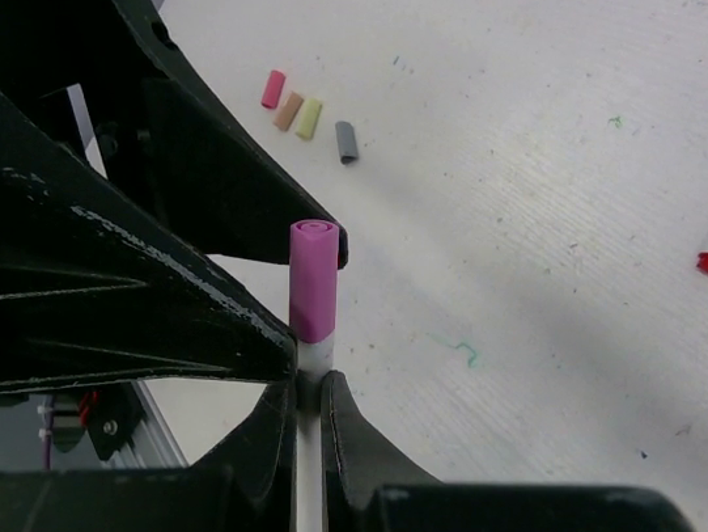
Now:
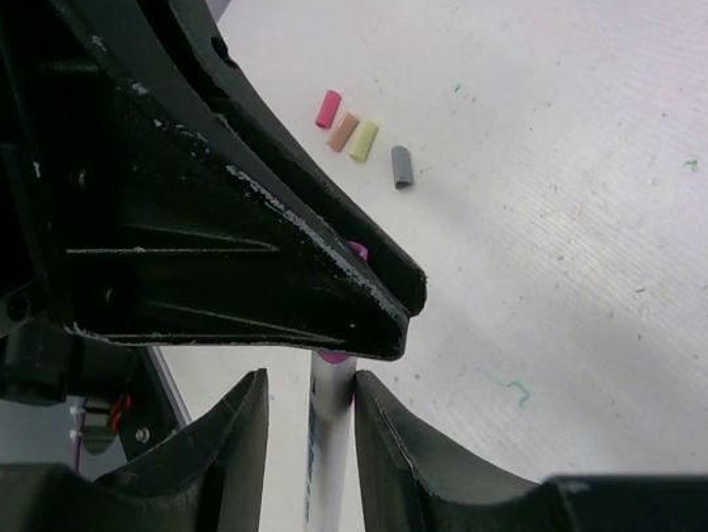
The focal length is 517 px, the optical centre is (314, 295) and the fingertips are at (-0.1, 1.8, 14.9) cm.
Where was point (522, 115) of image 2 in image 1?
[458, 83]
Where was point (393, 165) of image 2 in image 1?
[338, 141]
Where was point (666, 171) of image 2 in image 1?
[593, 129]
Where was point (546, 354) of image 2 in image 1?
[490, 314]
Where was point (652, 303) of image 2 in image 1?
[585, 257]
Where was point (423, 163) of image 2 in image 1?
[366, 136]
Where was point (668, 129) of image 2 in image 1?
[592, 88]
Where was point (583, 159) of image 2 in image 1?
[516, 122]
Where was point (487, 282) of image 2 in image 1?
[432, 249]
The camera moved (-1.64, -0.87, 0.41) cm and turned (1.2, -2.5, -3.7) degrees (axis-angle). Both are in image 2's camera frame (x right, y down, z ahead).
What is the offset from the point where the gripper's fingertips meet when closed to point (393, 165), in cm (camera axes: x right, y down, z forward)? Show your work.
In image 1: (338, 141)
Lens distortion: small
Without the rotation = (338, 141) rotated by (-1.2, 2.5, 3.7) degrees = (370, 155)
Disparity in x = 370 - 393 = -23 px
Pixels from centre = 370 - 314 = 56 px
Depth = (focal length * move right - pixels from centre * move ahead) / disparity = (517 * (-1.64) - 56 * 0.41) / (-23) = (-847.88 - 22.96) / (-23) = -870.84 / (-23) = 37.9 cm
Right of the camera = (x - centre x) * depth / focal length = (393 - 314) * 37.9 / 517 = 5.8 cm
Down from the camera = (y - centre y) * depth / focal length = (165 - 295) * 37.9 / 517 = -9.5 cm
From the fingertips = (right, down, depth) - fingertips = (5.8, -9.5, 37.9) - (-0.1, 1.8, 14.9) = (5.9, -11.3, 23.0) cm
Between the fingers? no
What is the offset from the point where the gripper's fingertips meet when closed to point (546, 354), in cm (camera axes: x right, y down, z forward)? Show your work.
In image 1: (490, 314)
Lens distortion: small
Without the rotation = (490, 314) rotated by (-1.2, 2.5, 3.7) degrees = (514, 337)
Disparity in x = 514 - 546 = -32 px
Pixels from centre = 514 - 314 = 200 px
Depth = (focal length * move right - pixels from centre * move ahead) / disparity = (517 * (-1.64) - 200 * 0.41) / (-32) = (-847.88 - 82) / (-32) = -929.88 / (-32) = 29.1 cm
Right of the camera ≈ 13.2 cm
Down from the camera ≈ 3.4 cm
From the fingertips = (right, down, depth) - fingertips = (13.2, 3.4, 29.1) - (-0.1, 1.8, 14.9) = (13.3, 1.6, 14.2) cm
Between the fingers? no
